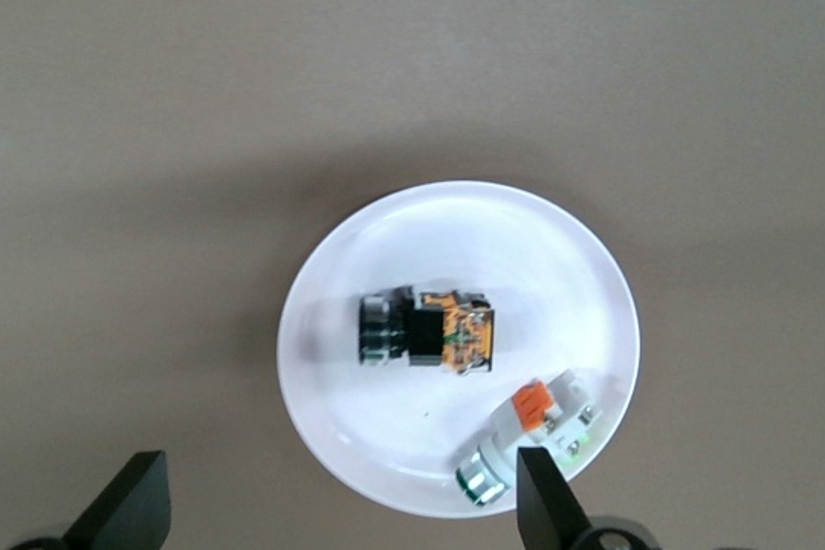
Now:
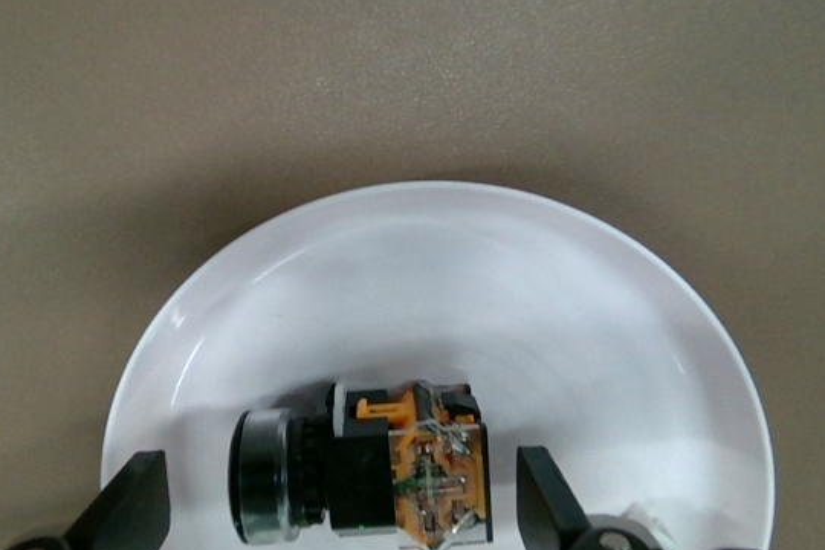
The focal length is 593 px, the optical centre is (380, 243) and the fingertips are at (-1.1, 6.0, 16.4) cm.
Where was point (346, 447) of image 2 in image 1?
[420, 315]
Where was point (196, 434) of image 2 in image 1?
[328, 310]
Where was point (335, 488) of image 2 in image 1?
[413, 336]
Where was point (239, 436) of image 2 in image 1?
[362, 308]
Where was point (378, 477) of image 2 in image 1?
[436, 332]
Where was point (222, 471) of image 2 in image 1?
[346, 328]
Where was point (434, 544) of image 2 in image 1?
[460, 371]
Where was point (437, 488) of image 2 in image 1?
[465, 341]
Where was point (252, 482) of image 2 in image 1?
[370, 332]
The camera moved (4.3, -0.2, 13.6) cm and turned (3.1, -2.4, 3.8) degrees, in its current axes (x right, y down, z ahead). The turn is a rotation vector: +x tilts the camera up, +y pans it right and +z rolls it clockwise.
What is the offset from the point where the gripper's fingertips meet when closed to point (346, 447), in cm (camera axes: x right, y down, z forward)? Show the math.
In image 1: (420, 315)
Lens distortion: small
Without the rotation = (420, 315) rotated by (-3.1, 2.4, -3.8) degrees = (451, 344)
Parallax in x = 451 - 346 = 105 px
Pixels from centre = 451 - 380 = 71 px
Depth = (focal length · move right - pixels from centre · move ahead) / parallax = (593 · 4.3 - 71 · 13.6) / 105 = (2549.9 - 965.6) / 105 = 1584.3 / 105 = 15.1 cm
Right of the camera = (x - centre x) · depth / focal length = (346 - 380) · 15.1 / 593 = -0.9 cm
Down from the camera = (y - centre y) · depth / focal length = (447 - 243) · 15.1 / 593 = 5.2 cm
From the fingertips = (right, down, depth) - fingertips = (-0.9, 5.2, 15.1) - (-1.1, 6.0, 16.4) = (0.2, -0.8, -1.3) cm
Is that point where the fingertips would close? yes
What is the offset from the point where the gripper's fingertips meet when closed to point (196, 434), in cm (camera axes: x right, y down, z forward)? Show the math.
In image 1: (328, 310)
Lens distortion: small
Without the rotation = (328, 310) rotated by (-3.1, 2.4, -3.8) degrees = (358, 345)
Parallax in x = 358 - 196 = 162 px
Pixels from centre = 358 - 380 = -22 px
Depth = (focal length · move right - pixels from centre · move ahead) / parallax = (593 · 4.3 - (-22) · 13.6) / 162 = (2549.9 - (-299.2)) / 162 = 2849.1 / 162 = 17.6 cm
Right of the camera = (x - centre x) · depth / focal length = (196 - 380) · 17.6 / 593 = -5.5 cm
Down from the camera = (y - centre y) · depth / focal length = (434 - 243) · 17.6 / 593 = 5.7 cm
From the fingertips = (right, down, depth) - fingertips = (-5.5, 5.7, 17.6) - (-1.1, 6.0, 16.4) = (-4.4, -0.3, 1.2) cm
Is that point where the fingertips would close? maybe
